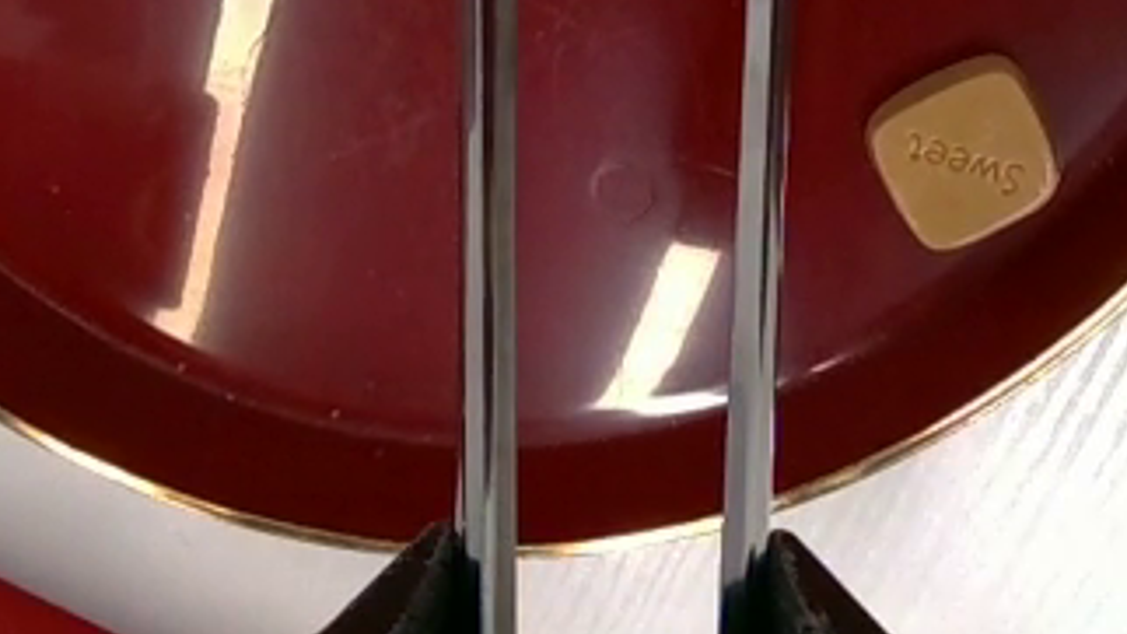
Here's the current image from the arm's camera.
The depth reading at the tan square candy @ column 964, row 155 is 20.8cm.
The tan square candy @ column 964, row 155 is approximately 2.4cm in width.
